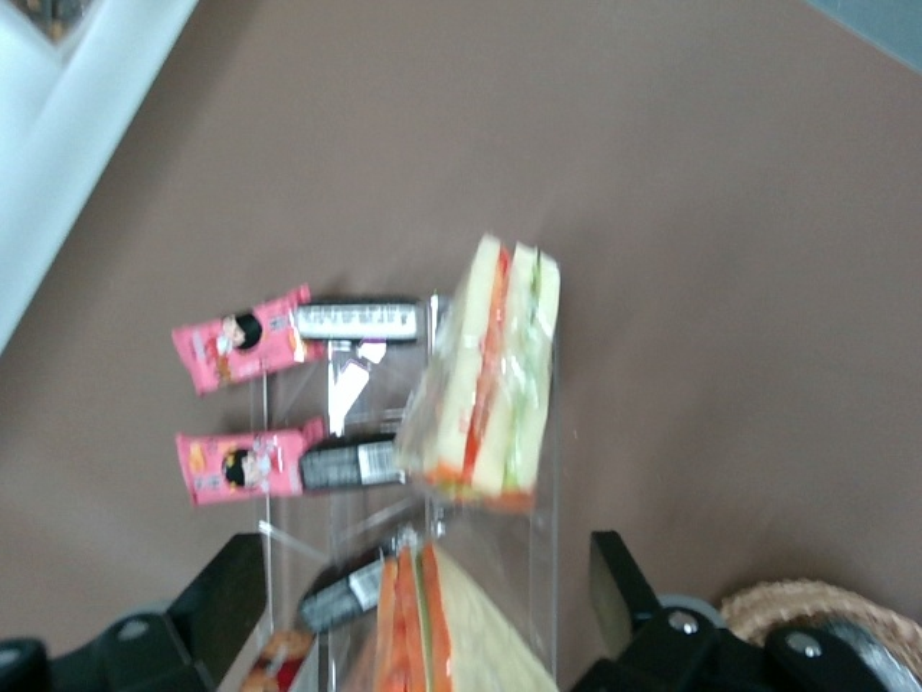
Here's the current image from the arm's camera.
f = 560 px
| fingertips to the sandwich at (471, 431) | 3.1 inches |
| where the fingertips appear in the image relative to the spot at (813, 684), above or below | above |
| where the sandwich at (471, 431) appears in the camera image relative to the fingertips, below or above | above |
